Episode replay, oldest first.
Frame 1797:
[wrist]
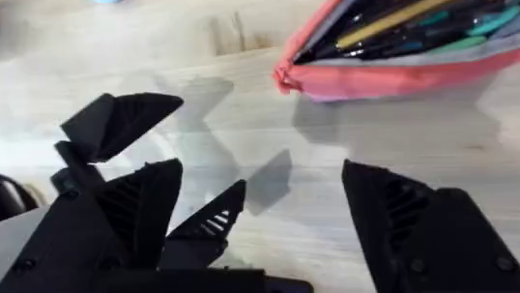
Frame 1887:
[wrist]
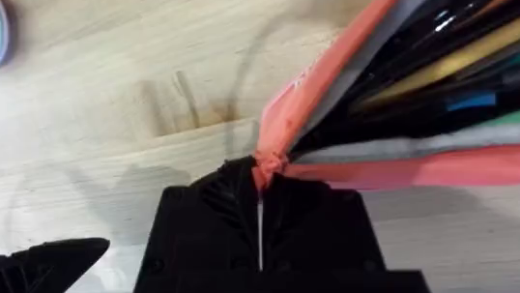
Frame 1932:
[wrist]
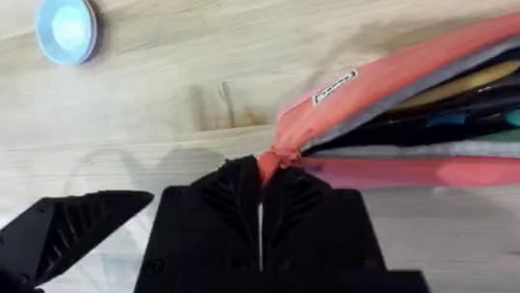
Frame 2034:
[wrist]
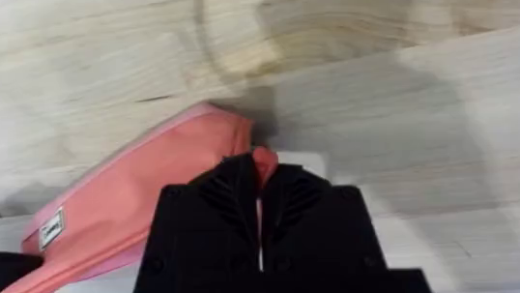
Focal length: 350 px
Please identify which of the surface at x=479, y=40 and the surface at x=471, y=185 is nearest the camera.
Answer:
surface at x=479, y=40
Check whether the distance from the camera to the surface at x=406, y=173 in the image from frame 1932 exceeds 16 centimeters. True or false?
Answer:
true
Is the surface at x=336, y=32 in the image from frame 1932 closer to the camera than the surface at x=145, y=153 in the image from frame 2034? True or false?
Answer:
false
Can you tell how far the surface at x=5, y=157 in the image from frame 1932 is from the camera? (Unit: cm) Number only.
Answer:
47.1
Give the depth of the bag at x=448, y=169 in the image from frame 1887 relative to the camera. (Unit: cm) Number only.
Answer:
19.9
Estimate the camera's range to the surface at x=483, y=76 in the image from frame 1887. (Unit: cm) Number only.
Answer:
20.2
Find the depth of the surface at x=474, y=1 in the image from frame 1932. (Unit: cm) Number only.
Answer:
26.1
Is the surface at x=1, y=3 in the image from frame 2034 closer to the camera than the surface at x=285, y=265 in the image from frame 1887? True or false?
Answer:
false
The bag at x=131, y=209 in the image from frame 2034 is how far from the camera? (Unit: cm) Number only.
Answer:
23.9
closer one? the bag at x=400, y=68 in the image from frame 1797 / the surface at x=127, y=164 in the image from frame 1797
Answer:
bag at x=400, y=68 in the image from frame 1797
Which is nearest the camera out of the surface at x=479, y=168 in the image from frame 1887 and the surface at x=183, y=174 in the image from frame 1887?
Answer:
surface at x=479, y=168 in the image from frame 1887
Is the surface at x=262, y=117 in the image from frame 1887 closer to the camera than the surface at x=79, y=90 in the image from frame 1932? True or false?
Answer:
true
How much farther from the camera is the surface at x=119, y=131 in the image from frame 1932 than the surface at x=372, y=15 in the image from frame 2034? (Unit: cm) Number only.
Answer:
16.7
